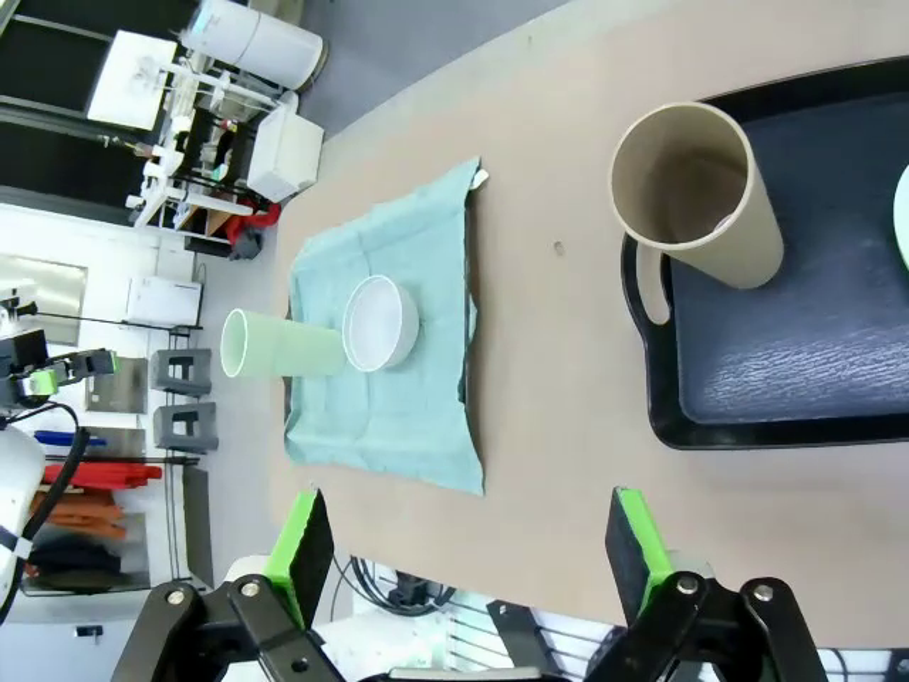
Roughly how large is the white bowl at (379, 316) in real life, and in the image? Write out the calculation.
Physical span ≈ 9.8 cm
Opposite edges: (380, 276), (380, 368)
Span in the image = 368 - 276 = 92 px
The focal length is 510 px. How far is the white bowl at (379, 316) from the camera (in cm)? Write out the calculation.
Depth = focal length × physical span / span in the image = 510 × 9.8 / 92 = 54.3 cm
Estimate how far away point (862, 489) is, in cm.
30.0
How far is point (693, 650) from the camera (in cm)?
8.8
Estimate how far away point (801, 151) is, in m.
0.341
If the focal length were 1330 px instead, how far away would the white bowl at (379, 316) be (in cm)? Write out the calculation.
Depth = focal length × physical span / span in the image = 1330 × 9.8 / 92 = 141.7 cm
